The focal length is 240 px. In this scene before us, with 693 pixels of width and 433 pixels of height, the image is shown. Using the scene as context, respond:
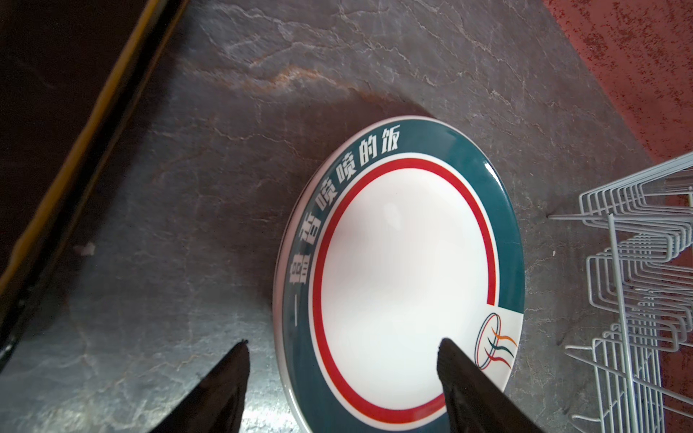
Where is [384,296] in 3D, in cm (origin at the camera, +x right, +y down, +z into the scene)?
(2.7, 5.0, 16.2)

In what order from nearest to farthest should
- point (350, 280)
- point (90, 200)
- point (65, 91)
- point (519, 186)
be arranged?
point (65, 91) → point (90, 200) → point (350, 280) → point (519, 186)

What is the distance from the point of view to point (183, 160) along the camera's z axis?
123 millimetres

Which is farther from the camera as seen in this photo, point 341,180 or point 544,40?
point 544,40

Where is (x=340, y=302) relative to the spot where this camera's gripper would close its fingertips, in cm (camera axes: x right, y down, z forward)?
(-0.1, -0.2, 5.2)

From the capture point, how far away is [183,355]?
120mm

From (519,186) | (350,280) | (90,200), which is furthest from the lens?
(519,186)

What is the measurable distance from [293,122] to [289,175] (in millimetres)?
31

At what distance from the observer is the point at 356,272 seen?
0.153 metres

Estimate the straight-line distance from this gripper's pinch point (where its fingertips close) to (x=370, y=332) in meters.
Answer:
0.066

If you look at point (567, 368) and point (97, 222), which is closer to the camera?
point (97, 222)

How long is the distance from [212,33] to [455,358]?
7.16 inches

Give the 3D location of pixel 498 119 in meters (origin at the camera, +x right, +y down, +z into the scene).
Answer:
(0.162, -0.093, 0.255)

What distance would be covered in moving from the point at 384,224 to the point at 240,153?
97 millimetres

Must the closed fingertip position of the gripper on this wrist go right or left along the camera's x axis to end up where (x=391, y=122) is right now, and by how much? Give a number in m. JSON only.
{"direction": "right", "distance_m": 0.028}

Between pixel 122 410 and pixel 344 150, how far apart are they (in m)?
0.151

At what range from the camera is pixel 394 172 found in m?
0.160

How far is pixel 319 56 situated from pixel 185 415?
0.584ft

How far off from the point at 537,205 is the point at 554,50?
0.201 metres

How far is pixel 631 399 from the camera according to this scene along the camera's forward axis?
235 mm

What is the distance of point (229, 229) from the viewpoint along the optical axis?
0.432 feet

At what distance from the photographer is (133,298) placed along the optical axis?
4.41 inches

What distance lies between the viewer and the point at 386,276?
0.536ft

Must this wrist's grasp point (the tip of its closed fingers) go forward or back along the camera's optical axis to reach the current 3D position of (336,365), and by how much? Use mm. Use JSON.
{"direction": "forward", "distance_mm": 45}

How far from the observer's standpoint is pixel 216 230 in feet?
0.423

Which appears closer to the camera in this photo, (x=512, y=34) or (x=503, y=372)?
(x=503, y=372)

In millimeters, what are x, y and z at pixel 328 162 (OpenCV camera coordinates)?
(-8, -24, 120)
